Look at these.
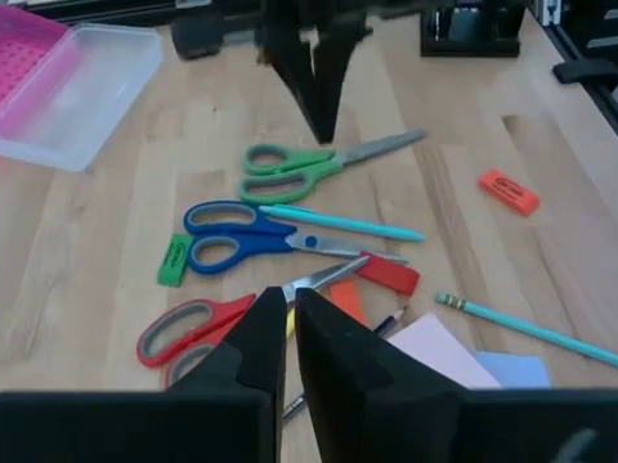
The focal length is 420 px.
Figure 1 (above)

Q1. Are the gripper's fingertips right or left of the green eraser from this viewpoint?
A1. right

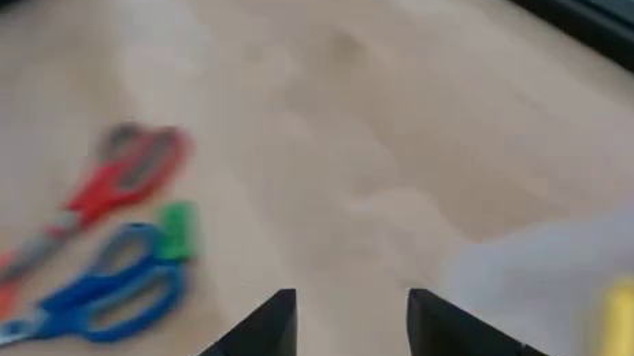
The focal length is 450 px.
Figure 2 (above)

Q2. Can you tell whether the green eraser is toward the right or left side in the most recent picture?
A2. left

